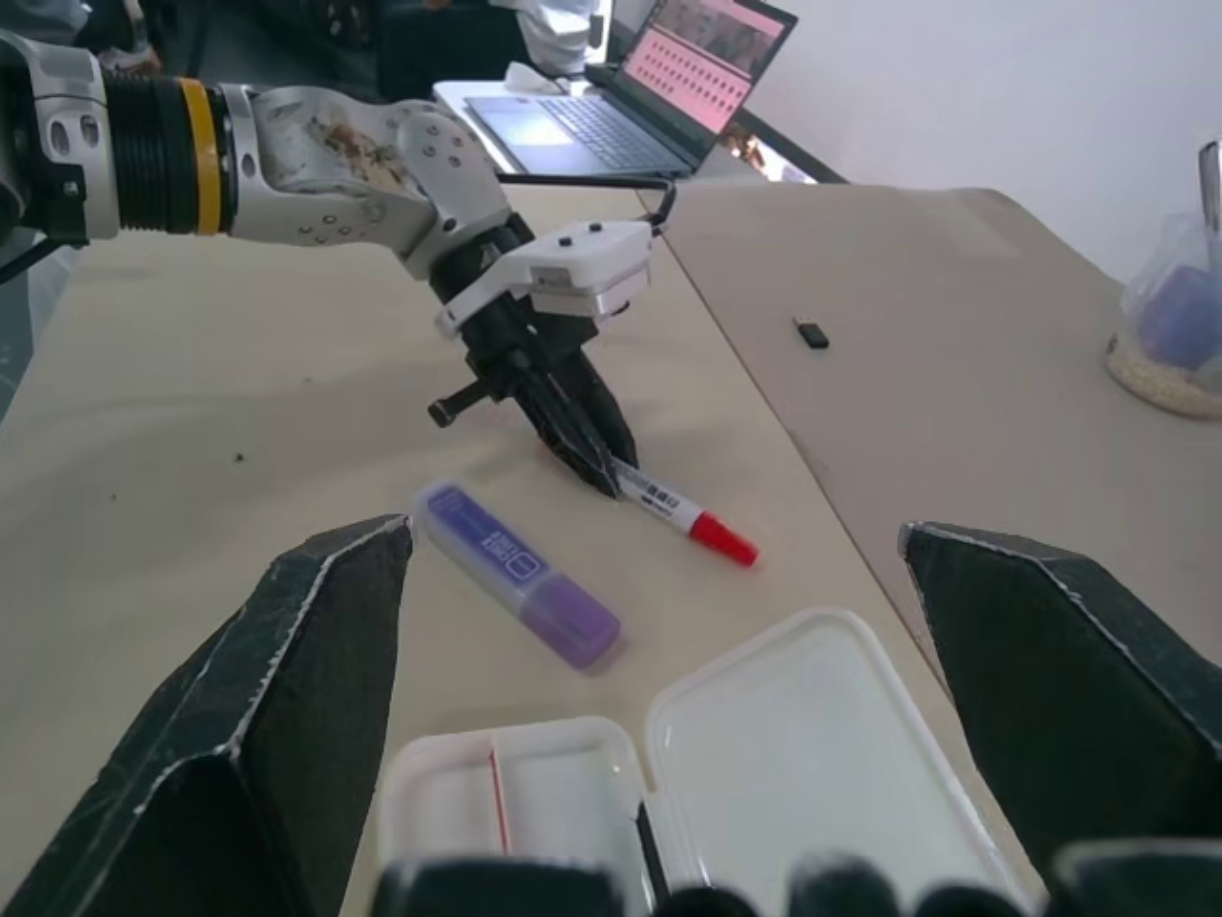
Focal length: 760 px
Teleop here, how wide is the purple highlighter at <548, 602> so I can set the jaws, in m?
Roughly 0.025 meters.
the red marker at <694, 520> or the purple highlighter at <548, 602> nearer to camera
The purple highlighter.
